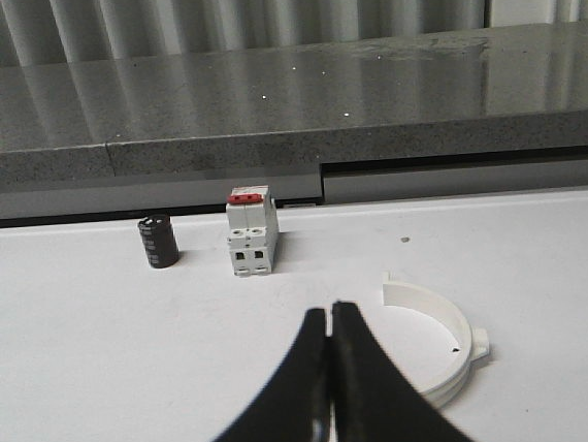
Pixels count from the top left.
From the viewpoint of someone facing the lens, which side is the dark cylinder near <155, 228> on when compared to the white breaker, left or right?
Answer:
right
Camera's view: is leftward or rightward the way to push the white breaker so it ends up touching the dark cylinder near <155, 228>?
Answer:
leftward
